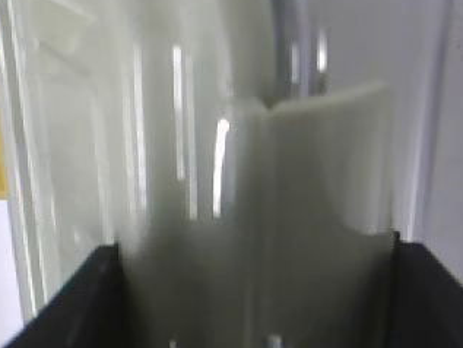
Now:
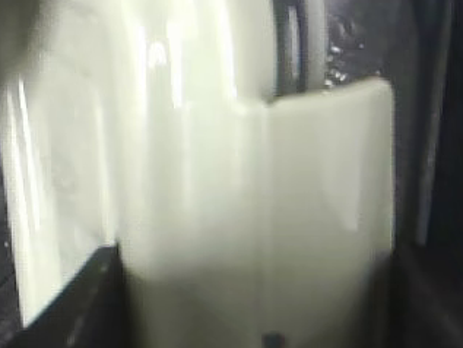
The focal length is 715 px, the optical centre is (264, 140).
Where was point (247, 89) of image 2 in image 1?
moved
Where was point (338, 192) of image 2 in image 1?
moved
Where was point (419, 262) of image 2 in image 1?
on the gripper
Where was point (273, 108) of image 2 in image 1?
moved
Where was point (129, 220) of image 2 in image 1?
moved
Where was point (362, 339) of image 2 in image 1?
on the gripper
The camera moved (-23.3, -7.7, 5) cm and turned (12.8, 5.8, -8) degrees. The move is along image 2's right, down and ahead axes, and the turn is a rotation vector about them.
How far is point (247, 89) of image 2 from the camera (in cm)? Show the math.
Same point in image 1: it moved, so can't triangulate
Estimated depth ≈ 8.3 cm
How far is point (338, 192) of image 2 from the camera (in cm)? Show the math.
Same point in image 1: it moved, so can't triangulate
Estimated depth ≈ 8.9 cm
